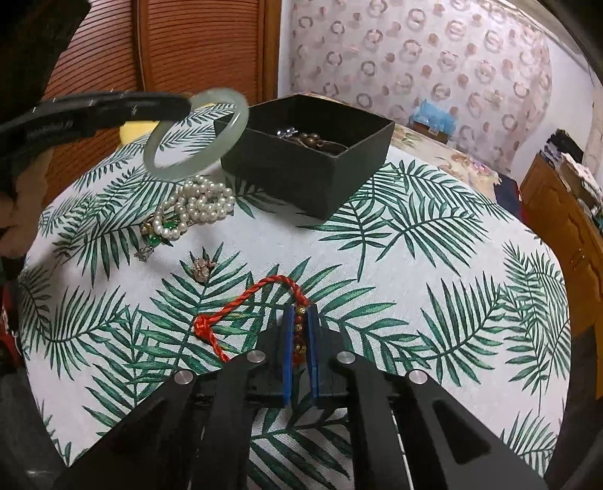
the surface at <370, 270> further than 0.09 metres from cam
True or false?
True.
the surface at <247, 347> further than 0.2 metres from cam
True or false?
False.
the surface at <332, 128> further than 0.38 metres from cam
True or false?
False.
